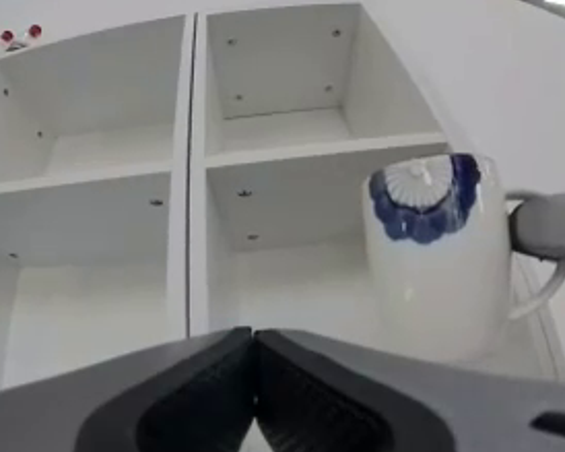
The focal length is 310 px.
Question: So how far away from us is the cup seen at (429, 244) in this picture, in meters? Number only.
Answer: 0.133

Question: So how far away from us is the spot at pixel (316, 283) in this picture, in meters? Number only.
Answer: 0.496

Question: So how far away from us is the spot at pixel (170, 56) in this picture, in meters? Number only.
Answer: 0.487

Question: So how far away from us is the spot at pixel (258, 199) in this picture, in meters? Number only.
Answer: 0.360

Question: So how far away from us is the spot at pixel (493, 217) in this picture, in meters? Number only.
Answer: 0.129

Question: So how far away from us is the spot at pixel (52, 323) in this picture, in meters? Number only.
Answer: 0.449

